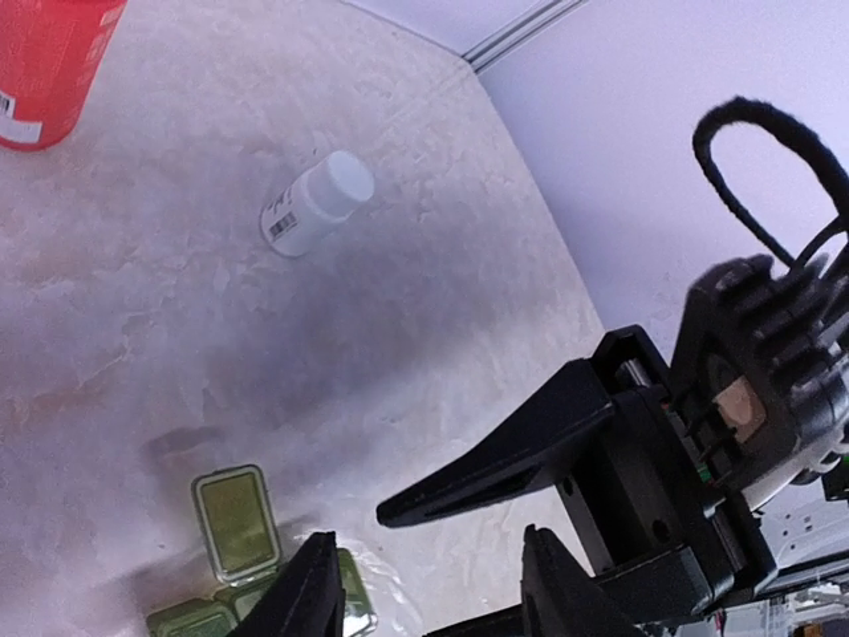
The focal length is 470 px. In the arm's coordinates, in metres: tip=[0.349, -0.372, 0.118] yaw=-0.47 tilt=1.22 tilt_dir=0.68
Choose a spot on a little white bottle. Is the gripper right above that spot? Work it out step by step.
Little white bottle: pixel (316, 202)
Going straight down, the gripper lands at: (432, 551)
Error right in the picture ~ -0.005 m
Error up in the picture ~ 0.153 m
Picture right, in the arm's axes = (cos(yaw), sin(yaw)) = (cos(-0.47), sin(-0.47)) = (0.892, -0.453)
Picture up, in the arm's axes = (-sin(yaw), cos(yaw)) = (0.453, 0.892)
Move = error right * picture right + error up * picture up = -0.005 * (0.892, -0.453) + 0.153 * (0.453, 0.892) = (0.065, 0.139) m
New position = tip + move = (0.349, -0.372) + (0.065, 0.139) = (0.414, -0.233) m
Length of the move = sqrt(0.065**2 + 0.139**2) = 0.153 m
Lined up (within 0.02 m)? 0.153 >= 0.02, so no
